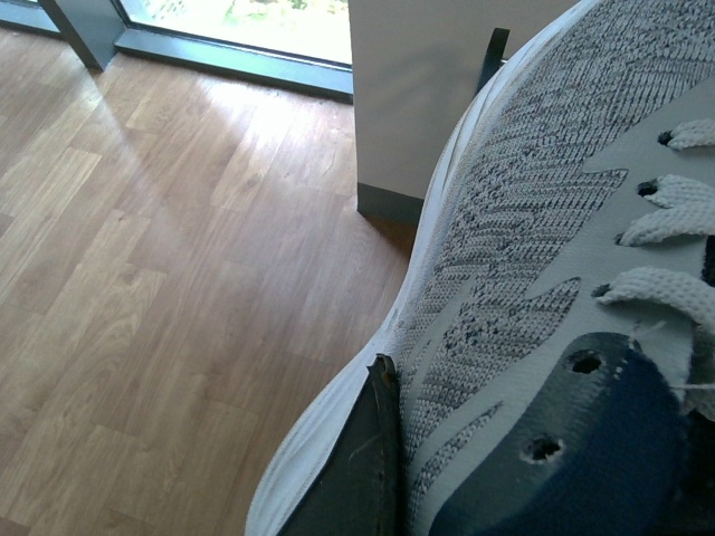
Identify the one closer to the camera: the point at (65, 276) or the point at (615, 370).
the point at (615, 370)
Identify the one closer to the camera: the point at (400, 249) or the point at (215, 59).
the point at (400, 249)
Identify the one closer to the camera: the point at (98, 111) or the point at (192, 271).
the point at (192, 271)
